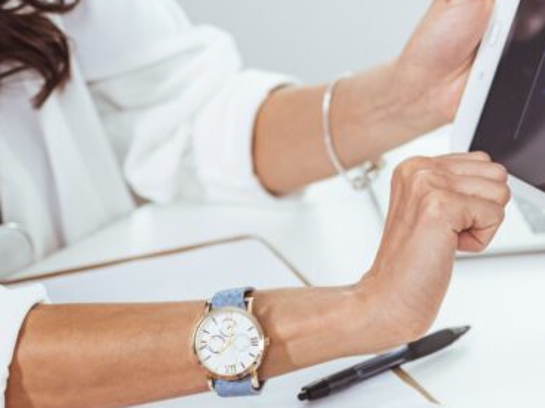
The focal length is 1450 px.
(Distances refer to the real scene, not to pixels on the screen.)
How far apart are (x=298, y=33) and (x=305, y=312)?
1.85m

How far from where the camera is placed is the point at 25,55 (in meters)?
1.38

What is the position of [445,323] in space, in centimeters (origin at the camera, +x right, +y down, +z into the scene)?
(13, 9, 108)

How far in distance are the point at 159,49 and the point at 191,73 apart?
4 centimetres

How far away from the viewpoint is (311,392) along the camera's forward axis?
98cm

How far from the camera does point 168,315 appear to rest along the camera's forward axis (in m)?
1.01

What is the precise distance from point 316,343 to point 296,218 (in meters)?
0.30

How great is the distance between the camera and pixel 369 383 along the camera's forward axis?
1.00 m

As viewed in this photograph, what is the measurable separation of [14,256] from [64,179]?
18cm

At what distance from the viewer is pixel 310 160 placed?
1297 mm

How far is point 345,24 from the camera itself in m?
2.75

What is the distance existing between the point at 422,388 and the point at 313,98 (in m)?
0.42

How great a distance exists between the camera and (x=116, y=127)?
1499 millimetres

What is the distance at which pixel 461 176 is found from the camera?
1.01 meters

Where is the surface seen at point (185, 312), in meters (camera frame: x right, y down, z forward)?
(-0.06, 0.08, 1.01)

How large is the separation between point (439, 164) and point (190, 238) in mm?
319

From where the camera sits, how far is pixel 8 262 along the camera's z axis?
4.03 ft

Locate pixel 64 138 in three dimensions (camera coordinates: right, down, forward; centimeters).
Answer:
(-20, -6, 140)
